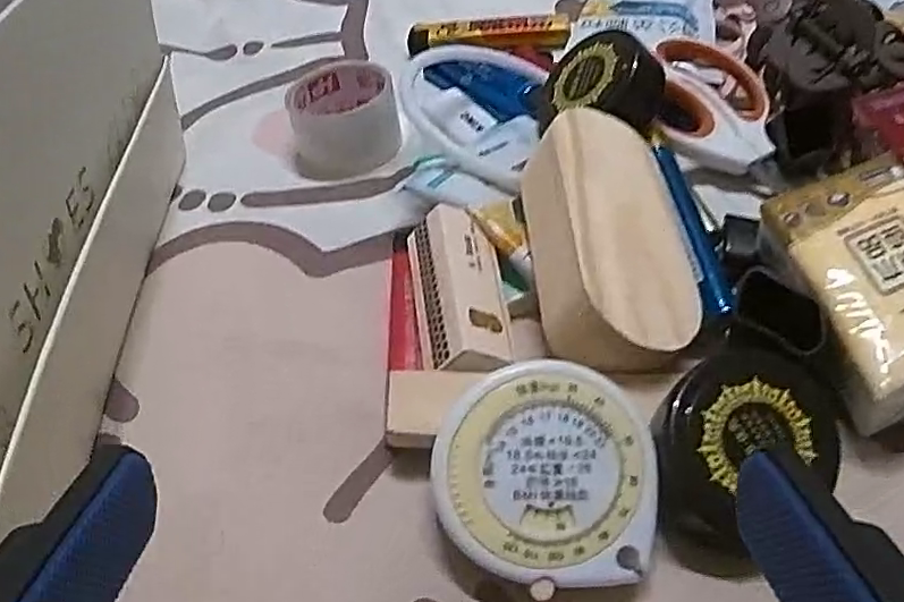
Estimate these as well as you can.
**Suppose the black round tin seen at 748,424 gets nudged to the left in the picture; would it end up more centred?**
Yes

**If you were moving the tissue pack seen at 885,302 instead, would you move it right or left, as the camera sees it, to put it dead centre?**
Left

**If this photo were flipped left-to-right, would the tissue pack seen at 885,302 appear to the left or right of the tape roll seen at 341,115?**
Left

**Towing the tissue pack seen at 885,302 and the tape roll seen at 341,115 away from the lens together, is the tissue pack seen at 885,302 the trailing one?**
Yes

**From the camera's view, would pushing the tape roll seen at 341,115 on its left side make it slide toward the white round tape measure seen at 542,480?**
Yes

